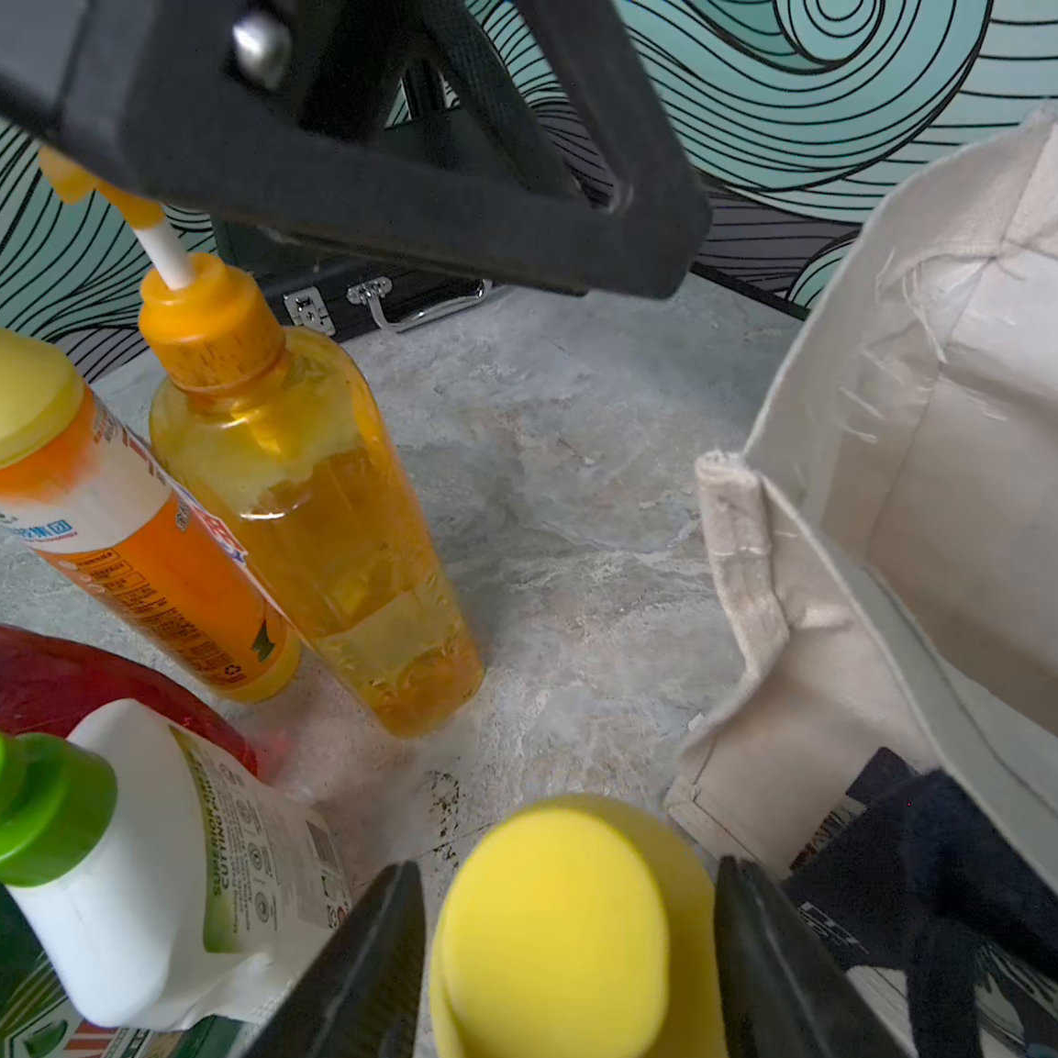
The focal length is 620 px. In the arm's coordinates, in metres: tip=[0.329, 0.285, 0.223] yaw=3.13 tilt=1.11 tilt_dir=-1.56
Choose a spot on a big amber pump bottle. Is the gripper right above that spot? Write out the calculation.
Big amber pump bottle: pixel (268, 429)
Spot straight below the gripper: (560, 897)
Offset right in the picture ≈ -0.092 m
Offset up in the picture ≈ 0.125 m
Picture right, in the arm's axes = (cos(yaw), sin(yaw)) = (cos(3.13), sin(3.13)) = (-1.000, 0.012)
Picture up, in the arm's axes = (-sin(yaw), cos(yaw)) = (-0.012, -1.000)
Move = offset right × picture right + offset up × picture up = -0.092 × (-1.000, 0.012) + 0.125 × (-0.012, -1.000) = (0.090, -0.126) m
New position = tip + move = (0.329, 0.285) + (0.090, -0.126) = (0.419, 0.159) m
Length of the move = √(0.090² + (-0.126)²) = 0.155 m
Lined up (within 0.02 m)? 0.155 ≥ 0.02, so no
